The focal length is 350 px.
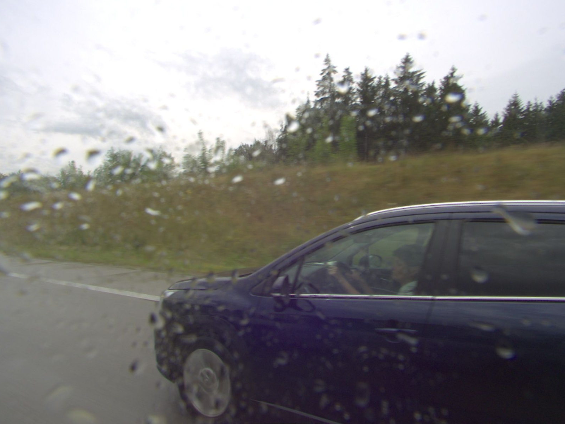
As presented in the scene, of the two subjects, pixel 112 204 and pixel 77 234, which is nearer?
pixel 77 234

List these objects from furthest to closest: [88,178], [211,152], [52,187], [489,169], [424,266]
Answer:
1. [52,187]
2. [88,178]
3. [211,152]
4. [489,169]
5. [424,266]

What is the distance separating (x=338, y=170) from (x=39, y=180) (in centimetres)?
4023

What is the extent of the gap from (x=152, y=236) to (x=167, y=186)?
6464mm

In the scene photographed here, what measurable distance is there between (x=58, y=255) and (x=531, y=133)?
68.7 m

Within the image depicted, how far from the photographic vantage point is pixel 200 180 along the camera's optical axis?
2337cm

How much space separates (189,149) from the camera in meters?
27.9

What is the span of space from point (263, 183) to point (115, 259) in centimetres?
858

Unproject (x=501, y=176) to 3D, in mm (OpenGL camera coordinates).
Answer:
(8158, 1260, -13046)

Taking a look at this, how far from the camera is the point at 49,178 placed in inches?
1718

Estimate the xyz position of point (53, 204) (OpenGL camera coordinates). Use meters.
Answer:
(-20.28, 0.66, -30.51)

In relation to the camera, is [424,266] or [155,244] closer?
[424,266]

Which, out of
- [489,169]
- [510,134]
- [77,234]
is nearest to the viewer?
[489,169]

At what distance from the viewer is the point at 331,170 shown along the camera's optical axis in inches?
715

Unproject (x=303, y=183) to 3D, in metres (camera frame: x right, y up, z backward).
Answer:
(1.10, 1.41, -17.86)

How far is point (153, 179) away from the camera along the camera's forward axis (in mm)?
26342

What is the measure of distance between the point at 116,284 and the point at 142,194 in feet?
56.6

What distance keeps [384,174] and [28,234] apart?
2496 centimetres

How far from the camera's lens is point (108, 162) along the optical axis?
32434 mm

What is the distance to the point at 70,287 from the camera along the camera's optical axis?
26.1ft

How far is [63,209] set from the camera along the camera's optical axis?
27.5 metres

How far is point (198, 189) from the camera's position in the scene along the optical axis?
2196 centimetres

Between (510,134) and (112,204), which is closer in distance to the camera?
(112,204)
